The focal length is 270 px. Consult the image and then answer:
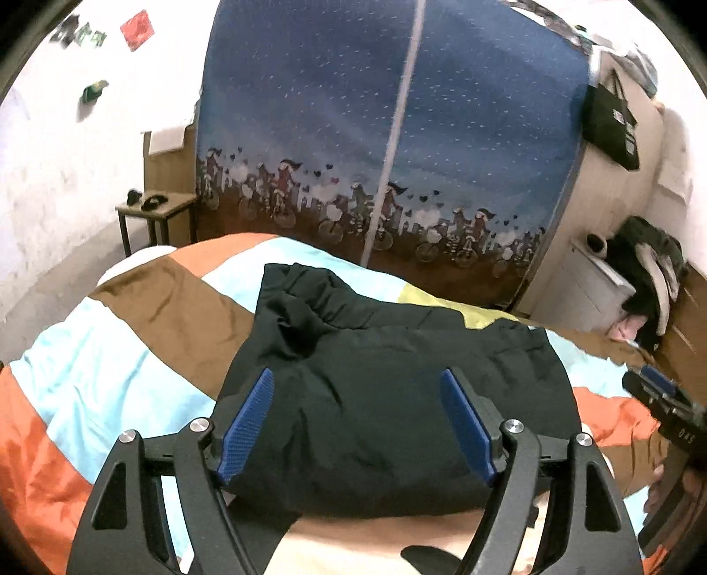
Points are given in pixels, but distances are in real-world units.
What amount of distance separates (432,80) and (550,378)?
882 millimetres

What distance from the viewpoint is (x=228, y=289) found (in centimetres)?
40.9

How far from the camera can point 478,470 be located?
6.4 cm

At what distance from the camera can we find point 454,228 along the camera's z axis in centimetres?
97.7

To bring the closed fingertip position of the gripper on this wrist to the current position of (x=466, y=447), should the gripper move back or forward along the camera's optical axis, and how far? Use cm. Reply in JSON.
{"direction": "back", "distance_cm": 5.5}

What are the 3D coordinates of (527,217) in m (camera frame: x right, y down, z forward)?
(0.716, -0.339, 0.941)

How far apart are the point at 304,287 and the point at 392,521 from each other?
0.288 meters

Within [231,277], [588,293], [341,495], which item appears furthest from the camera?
[588,293]

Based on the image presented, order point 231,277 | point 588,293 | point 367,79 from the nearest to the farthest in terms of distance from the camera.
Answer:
point 231,277, point 367,79, point 588,293

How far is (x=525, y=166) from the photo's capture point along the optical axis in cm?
81.3

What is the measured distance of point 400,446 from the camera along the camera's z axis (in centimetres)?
21.5

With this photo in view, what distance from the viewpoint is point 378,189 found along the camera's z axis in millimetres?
878

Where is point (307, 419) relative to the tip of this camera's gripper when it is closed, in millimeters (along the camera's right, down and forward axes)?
(-43, 74, 97)

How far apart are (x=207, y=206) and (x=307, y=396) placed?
1.037 meters

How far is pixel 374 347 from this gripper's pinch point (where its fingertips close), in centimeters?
15.7

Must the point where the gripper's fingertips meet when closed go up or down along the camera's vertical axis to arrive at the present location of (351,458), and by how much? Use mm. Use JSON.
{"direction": "down", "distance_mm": 102}

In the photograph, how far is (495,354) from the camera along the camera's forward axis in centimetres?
28.5

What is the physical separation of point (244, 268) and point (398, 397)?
1.186 feet

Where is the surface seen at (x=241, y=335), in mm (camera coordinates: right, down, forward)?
(-160, 50, 355)

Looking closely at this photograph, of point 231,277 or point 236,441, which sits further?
point 231,277

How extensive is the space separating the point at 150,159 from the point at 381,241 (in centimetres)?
114.8

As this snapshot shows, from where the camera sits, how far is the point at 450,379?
97mm

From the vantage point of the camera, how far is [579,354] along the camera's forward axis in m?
0.511

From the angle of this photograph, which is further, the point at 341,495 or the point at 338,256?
the point at 338,256

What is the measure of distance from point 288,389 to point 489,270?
108.8 centimetres

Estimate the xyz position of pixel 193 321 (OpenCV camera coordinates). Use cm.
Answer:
(-22.9, 3.1, 33.8)
